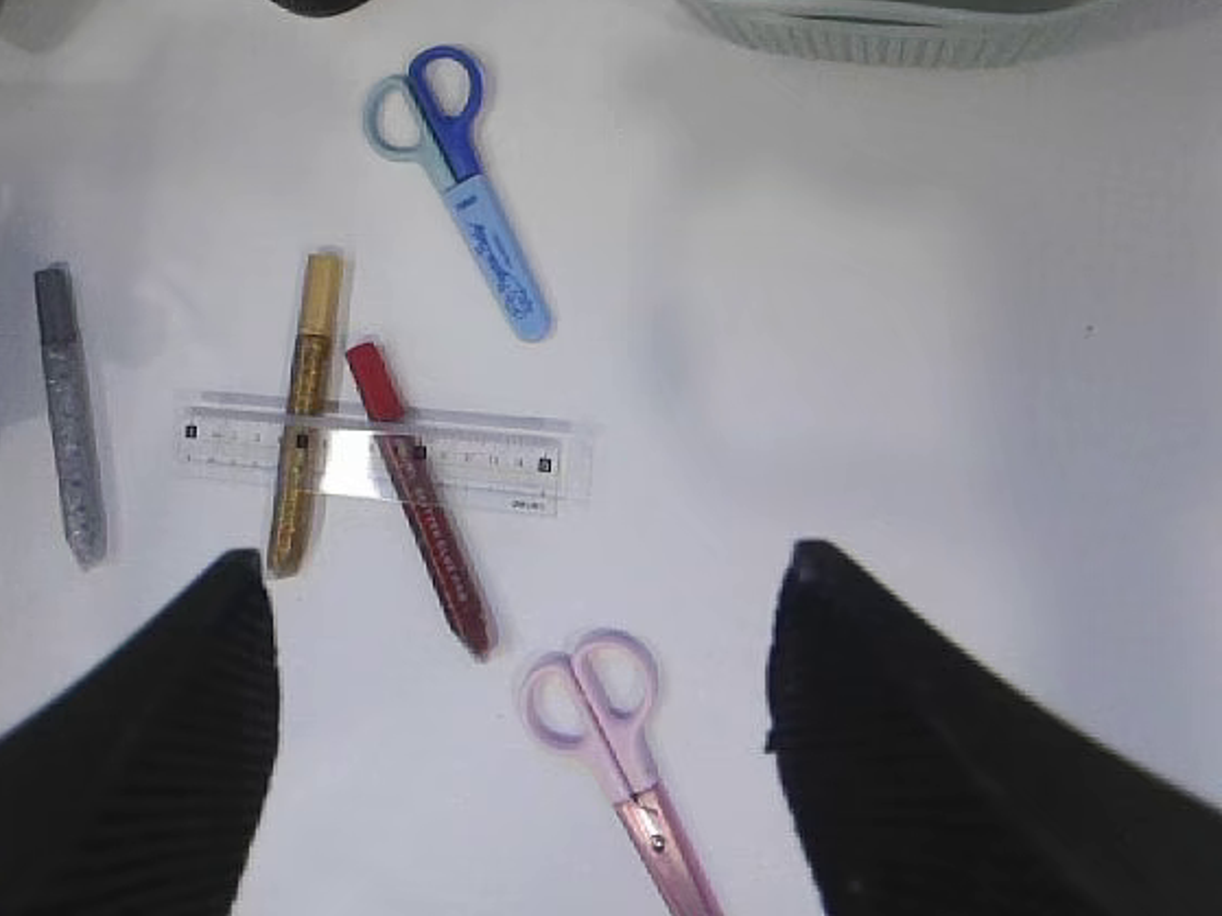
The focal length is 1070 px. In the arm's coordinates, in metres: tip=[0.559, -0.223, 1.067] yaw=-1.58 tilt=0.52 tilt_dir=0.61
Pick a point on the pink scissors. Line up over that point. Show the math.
Pink scissors: at (613, 746)
Going straight down, the gripper lands at: (744, 414)
Error right in the image ≈ -0.046 m
Error up in the image ≈ -0.119 m
Image right, in the arm's axes = (cos(yaw), sin(yaw)) = (cos(-1.58), sin(-1.58)) = (-0.009, -1.000)
Image up, in the arm's axes = (-sin(yaw), cos(yaw)) = (1.000, -0.009)
Move = error right × image right + error up × image up = -0.046 × (-0.009, -1.000) + (-0.119) × (1.000, -0.009) = (-0.119, 0.047) m
Goal = tip + move = (0.559, -0.223) + (-0.119, 0.047) = (0.440, -0.176) m
Length of the move = √((-0.119)² + 0.047²) = 0.128 m
Lined up already (within 0.02 m)? 0.128 ≥ 0.02, so no
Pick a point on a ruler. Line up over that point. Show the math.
Ruler: at (525, 466)
Going straight down, the gripper lands at: (744, 414)
Error right in the image ≈ -0.081 m
Error up in the image ≈ -0.021 m
Image right, in the arm's axes = (cos(yaw), sin(yaw)) = (cos(-1.58), sin(-1.58)) = (-0.009, -1.000)
Image up, in the arm's axes = (-sin(yaw), cos(yaw)) = (1.000, -0.009)
Move = error right × image right + error up × image up = -0.081 × (-0.009, -1.000) + (-0.021) × (1.000, -0.009) = (-0.020, 0.081) m
Goal = tip + move = (0.559, -0.223) + (-0.020, 0.081) = (0.539, -0.142) m
Length of the move = √((-0.020)² + 0.081²) = 0.083 m
Lined up already (within 0.02 m)? 0.083 ≥ 0.02, so no
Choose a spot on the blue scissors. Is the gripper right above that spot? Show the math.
Blue scissors: at (442, 149)
Going straight down, the gripper lands at: (744, 414)
Error right in the image ≈ -0.116 m
Error up in the image ≈ 0.102 m
Image right, in the arm's axes = (cos(yaw), sin(yaw)) = (cos(-1.58), sin(-1.58)) = (-0.009, -1.000)
Image up, in the arm's axes = (-sin(yaw), cos(yaw)) = (1.000, -0.009)
Move = error right × image right + error up × image up = -0.116 × (-0.009, -1.000) + 0.102 × (1.000, -0.009) = (0.103, 0.115) m
Goal = tip + move = (0.559, -0.223) + (0.103, 0.115) = (0.662, -0.108) m
Length of the move = √(0.103² + 0.115²) = 0.154 m
Lined up (within 0.02 m)? 0.154 ≥ 0.02, so no
